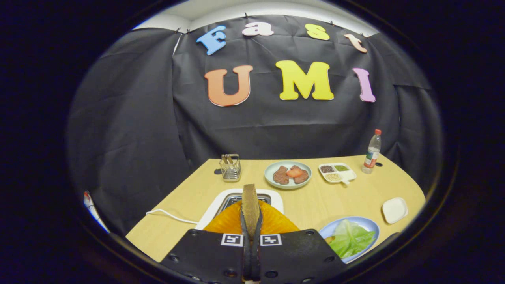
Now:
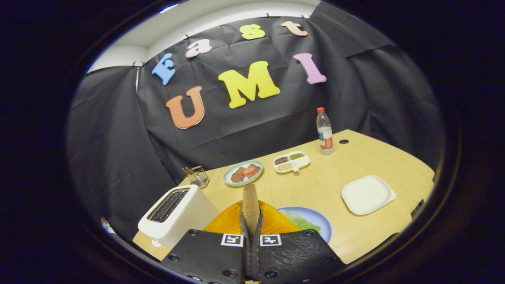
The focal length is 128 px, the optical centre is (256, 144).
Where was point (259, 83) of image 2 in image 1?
[316, 83]
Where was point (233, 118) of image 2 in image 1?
[279, 110]
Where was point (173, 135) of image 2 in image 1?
[204, 110]
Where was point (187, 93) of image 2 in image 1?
[234, 69]
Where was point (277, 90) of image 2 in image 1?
[331, 96]
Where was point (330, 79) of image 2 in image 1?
[376, 101]
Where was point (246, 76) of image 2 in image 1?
[305, 72]
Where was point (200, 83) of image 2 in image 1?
[252, 63]
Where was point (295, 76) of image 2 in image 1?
[350, 88]
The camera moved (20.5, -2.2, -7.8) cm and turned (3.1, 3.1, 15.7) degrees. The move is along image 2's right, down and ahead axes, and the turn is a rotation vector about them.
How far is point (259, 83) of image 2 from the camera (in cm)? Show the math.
Match in image 1: (316, 83)
Lens distortion: too large to triangulate
Depth by eye ≈ 78.6 cm
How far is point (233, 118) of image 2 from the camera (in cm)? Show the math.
Match in image 1: (279, 110)
Lens distortion: too large to triangulate
Depth by eye ≈ 85.6 cm
